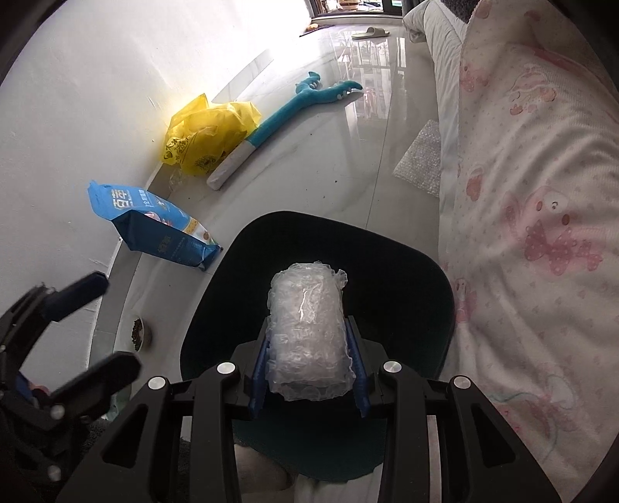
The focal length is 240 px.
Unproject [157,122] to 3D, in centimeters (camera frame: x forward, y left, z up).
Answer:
(59.6, 52.3, 48.0)

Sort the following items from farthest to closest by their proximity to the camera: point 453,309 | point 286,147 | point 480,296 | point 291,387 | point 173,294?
point 286,147 > point 173,294 > point 453,309 > point 480,296 > point 291,387

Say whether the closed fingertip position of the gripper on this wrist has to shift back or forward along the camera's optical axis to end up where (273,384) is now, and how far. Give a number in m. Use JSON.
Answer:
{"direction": "back", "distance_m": 0.044}

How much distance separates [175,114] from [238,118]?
236 mm

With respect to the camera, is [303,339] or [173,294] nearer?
[303,339]

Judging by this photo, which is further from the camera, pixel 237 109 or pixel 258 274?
pixel 237 109

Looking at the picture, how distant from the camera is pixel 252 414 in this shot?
0.211 feet

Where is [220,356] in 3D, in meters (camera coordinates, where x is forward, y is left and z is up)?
(0.245, 0.101, -0.109)

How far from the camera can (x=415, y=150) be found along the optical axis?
550 millimetres

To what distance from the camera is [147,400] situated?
5.4 centimetres

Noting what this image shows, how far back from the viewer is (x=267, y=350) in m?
0.093

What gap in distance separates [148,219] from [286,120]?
0.560m

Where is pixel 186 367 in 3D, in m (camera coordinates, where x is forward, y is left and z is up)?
(0.205, 0.126, -0.110)

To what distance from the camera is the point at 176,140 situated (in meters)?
0.577

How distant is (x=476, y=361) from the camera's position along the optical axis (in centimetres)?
10.4

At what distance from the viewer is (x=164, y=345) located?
0.543 m

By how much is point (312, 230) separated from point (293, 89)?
2.906 feet

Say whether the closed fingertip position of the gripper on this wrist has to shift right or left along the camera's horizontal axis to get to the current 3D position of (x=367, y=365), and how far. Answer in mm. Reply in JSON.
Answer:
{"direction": "right", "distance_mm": 20}

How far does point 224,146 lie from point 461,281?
28.63 inches

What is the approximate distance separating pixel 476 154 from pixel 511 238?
0.101 meters

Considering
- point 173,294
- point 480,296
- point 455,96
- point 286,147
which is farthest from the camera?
point 286,147

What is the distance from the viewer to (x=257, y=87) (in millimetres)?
885

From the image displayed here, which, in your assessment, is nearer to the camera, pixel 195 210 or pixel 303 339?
pixel 303 339

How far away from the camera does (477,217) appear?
0.477ft

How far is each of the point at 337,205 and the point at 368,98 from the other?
47.4cm

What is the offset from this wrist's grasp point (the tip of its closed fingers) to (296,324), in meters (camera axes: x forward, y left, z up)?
(-0.035, 0.006, 0.010)

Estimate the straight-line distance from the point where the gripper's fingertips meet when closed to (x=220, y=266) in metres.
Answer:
0.137
